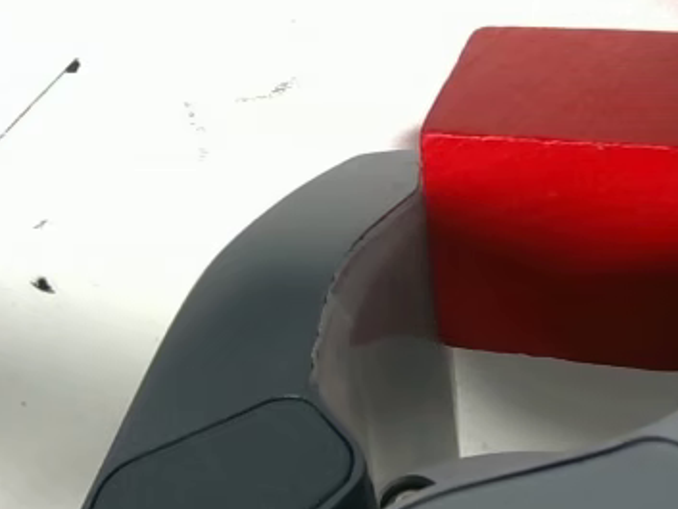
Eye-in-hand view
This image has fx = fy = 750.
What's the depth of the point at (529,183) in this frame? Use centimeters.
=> Roughly 9.7 cm from the viewpoint.
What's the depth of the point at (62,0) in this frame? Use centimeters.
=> Roughly 15.8 cm from the viewpoint.
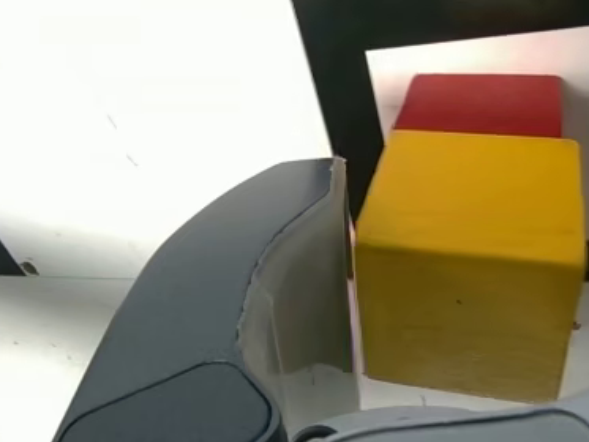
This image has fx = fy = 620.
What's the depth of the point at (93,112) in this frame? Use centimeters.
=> Roughly 22.1 cm from the viewpoint.
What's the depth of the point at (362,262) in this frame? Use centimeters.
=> Roughly 11.4 cm from the viewpoint.
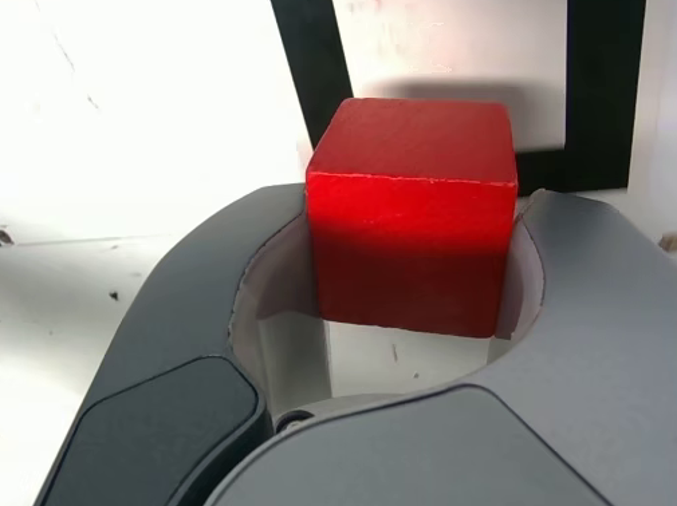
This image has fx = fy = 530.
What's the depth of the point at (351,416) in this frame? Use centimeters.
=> Roughly 6.2 cm from the viewpoint.
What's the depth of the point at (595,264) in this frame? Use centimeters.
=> Roughly 8.2 cm from the viewpoint.
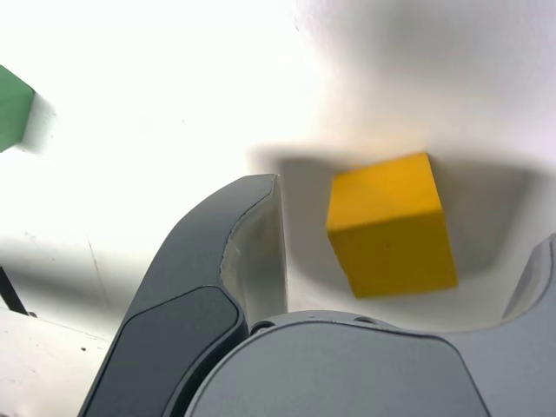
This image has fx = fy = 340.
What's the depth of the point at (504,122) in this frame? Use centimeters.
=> Roughly 12.7 cm from the viewpoint.
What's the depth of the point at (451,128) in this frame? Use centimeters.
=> Roughly 13.2 cm from the viewpoint.
